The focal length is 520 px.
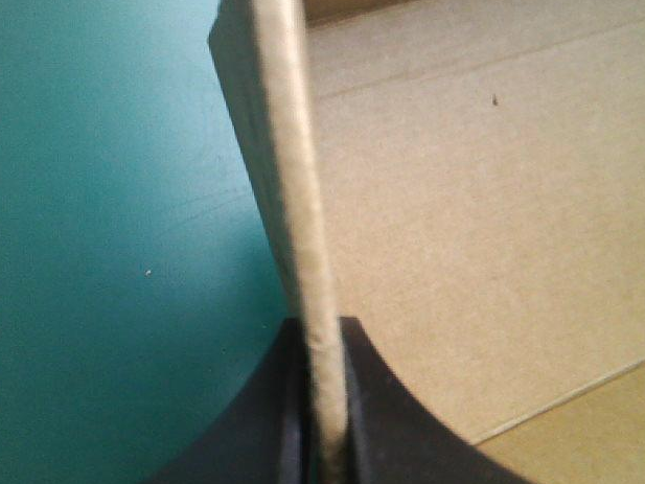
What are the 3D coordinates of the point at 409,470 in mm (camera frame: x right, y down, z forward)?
(10, 27, 64)

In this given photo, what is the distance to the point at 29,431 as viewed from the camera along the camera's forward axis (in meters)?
0.32

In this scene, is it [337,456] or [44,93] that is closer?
[337,456]

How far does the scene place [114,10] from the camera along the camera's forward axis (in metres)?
0.35

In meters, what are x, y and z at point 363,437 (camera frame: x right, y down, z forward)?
(0.006, 0.027, 0.072)

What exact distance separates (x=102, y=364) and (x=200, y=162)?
0.14 meters

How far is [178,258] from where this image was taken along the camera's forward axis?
34.0 centimetres

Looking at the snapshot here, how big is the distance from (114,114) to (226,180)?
86mm

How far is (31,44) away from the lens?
340 millimetres

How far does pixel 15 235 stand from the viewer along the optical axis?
32.6cm

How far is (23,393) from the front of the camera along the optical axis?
31.7 centimetres

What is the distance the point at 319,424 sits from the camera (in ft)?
0.30

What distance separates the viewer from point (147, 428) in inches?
12.81

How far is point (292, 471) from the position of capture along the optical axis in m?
0.07

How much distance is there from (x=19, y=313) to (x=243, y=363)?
14.1 centimetres

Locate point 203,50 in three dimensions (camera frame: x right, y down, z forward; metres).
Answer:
(-0.084, -0.134, 0.358)

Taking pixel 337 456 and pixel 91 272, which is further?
pixel 91 272

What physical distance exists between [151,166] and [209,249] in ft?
0.22

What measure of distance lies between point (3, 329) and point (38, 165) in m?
0.10

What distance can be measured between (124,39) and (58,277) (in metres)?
0.17
